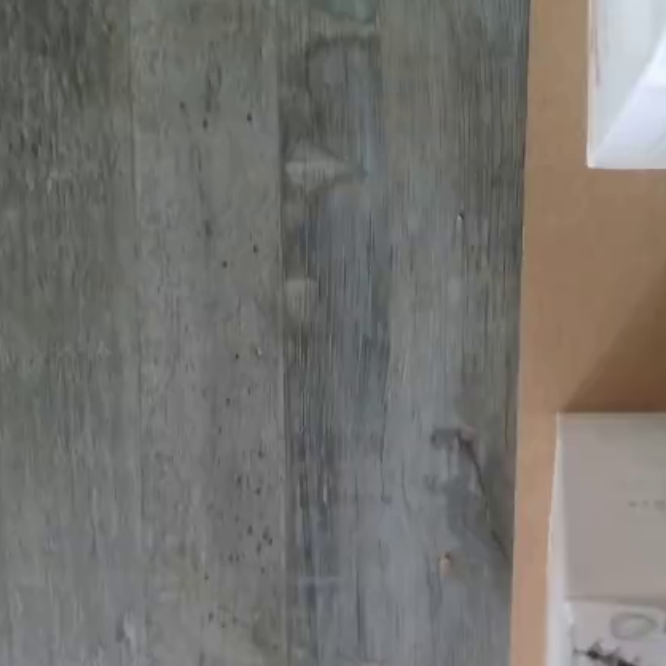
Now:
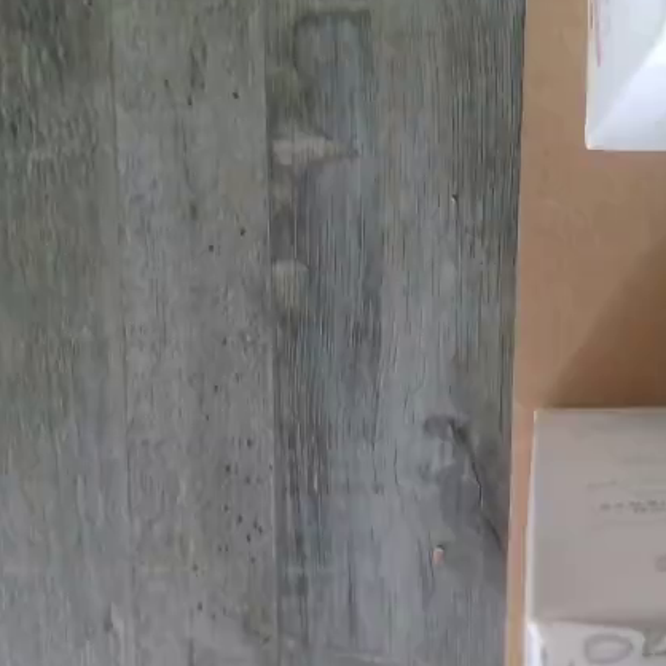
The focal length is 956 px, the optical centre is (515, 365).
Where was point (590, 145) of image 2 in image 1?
[591, 164]
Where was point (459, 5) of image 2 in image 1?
[465, 31]
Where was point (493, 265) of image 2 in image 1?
[498, 281]
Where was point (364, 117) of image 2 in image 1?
[373, 138]
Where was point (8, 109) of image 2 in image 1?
[29, 131]
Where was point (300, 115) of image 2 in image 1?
[311, 137]
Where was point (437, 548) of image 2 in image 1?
[444, 558]
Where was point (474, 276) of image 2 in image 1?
[479, 292]
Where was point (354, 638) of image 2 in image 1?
[362, 647]
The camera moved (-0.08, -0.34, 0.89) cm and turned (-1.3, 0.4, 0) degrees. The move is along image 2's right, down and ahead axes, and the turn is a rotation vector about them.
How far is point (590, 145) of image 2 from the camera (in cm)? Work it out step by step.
In image 1: (591, 164)
Lens distortion: small
Corrected for the turn = (591, 164) rotated by (1.3, -0.4, 0) degrees = (585, 141)
Parallax in x = 585 - 590 = -5 px, too small to triangulate
Depth ≈ 28.2 cm
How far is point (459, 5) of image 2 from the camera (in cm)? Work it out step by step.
In image 1: (465, 31)
Lens distortion: small
Corrected for the turn = (465, 31) rotated by (1.3, -0.4, 0) degrees = (458, 6)
Parallax in x = 458 - 459 = -1 px, too small to triangulate
Depth ≈ 35.1 cm
